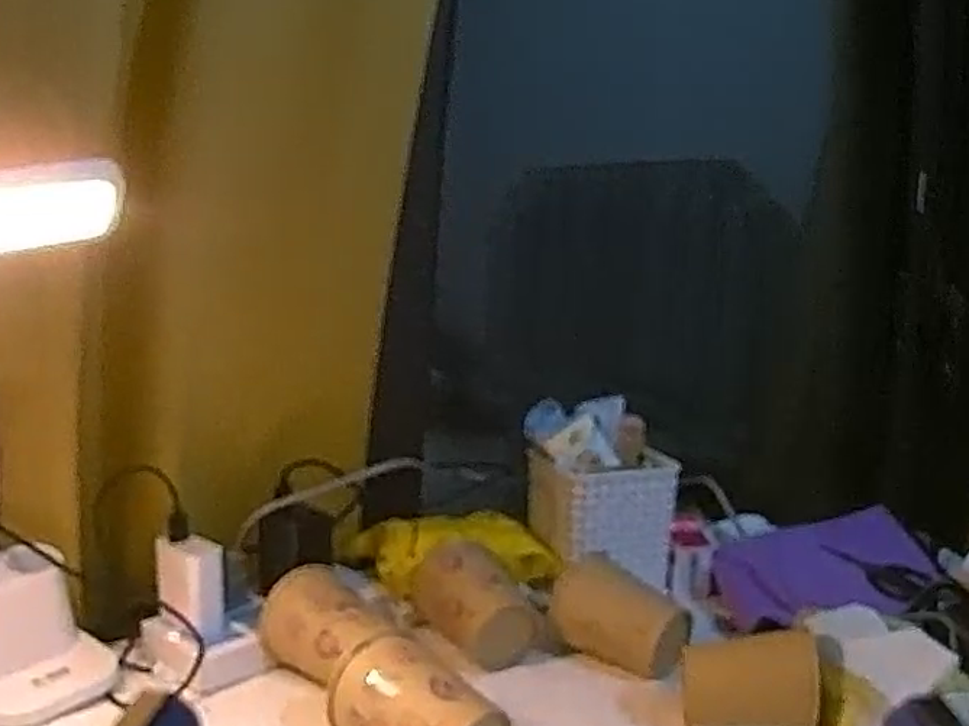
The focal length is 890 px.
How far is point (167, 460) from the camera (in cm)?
57.5
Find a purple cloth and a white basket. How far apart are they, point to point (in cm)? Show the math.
Purple cloth: at (769, 577), depth ≈ 71.5 cm
White basket: at (600, 512), depth ≈ 70.0 cm
Offset across the image ≈ 15.4 cm
Depth offset = 71.5 - 70.0 = 1.5 cm
Total distance = √(offset across the image² + depth offset²) = √(15.4² + 1.5²) = 15.5 cm
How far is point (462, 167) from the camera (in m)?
0.765
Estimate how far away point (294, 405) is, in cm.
63.2
